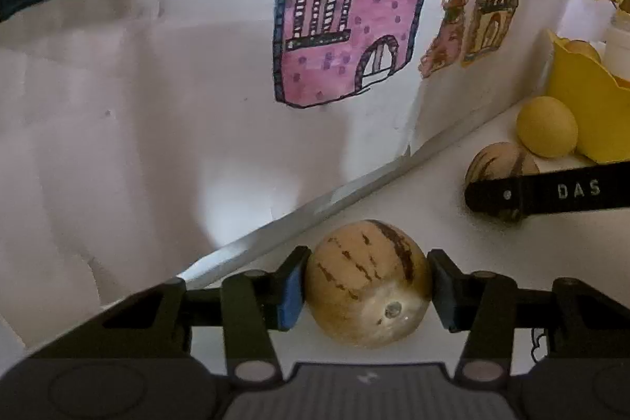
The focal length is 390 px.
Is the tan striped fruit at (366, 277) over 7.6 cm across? nope
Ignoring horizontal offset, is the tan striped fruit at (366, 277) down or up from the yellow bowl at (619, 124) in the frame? down
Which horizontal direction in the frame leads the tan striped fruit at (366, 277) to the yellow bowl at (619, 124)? right
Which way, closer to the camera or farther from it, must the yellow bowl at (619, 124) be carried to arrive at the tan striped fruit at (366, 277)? closer
